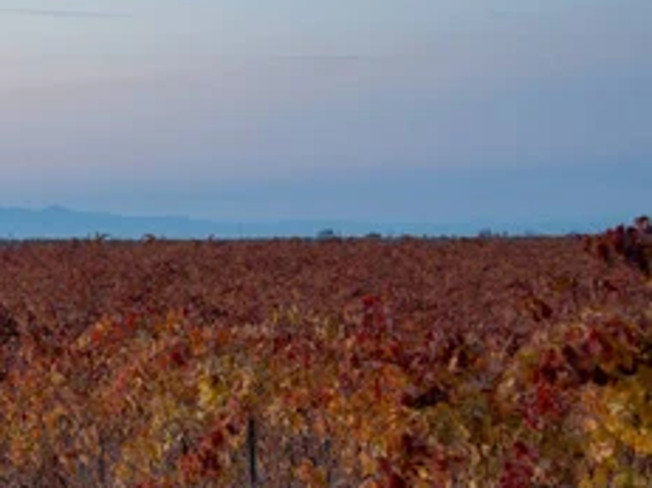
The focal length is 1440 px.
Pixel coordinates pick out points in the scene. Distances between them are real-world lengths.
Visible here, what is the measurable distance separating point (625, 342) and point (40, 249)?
163ft

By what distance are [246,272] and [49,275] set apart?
5153 mm

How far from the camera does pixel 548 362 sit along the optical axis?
618 cm

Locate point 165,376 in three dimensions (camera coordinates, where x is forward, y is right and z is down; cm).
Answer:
(1032, -116, 96)

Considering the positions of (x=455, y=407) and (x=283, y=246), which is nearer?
(x=455, y=407)

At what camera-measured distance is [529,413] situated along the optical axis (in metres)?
7.46

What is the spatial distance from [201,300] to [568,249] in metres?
28.7

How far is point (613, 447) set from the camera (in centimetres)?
707

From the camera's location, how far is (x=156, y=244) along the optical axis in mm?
58083

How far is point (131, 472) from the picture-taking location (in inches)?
411

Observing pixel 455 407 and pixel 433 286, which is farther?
pixel 433 286

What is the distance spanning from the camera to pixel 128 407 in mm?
10763

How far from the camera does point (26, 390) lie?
463 inches

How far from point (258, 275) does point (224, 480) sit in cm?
2570

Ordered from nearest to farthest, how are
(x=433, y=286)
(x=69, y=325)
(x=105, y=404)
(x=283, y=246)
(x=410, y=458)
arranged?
1. (x=410, y=458)
2. (x=105, y=404)
3. (x=69, y=325)
4. (x=433, y=286)
5. (x=283, y=246)

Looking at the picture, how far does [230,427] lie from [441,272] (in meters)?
28.4

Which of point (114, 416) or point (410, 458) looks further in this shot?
point (114, 416)

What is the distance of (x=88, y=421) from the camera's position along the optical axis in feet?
37.4

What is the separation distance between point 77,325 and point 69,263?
86.9ft

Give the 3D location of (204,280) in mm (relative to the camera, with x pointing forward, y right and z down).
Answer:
(34151, -2887, 872)

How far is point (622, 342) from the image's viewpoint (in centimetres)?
605

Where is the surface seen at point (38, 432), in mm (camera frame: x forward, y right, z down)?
(11533, -2346, 1546)

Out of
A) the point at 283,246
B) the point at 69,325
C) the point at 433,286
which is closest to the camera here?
the point at 69,325
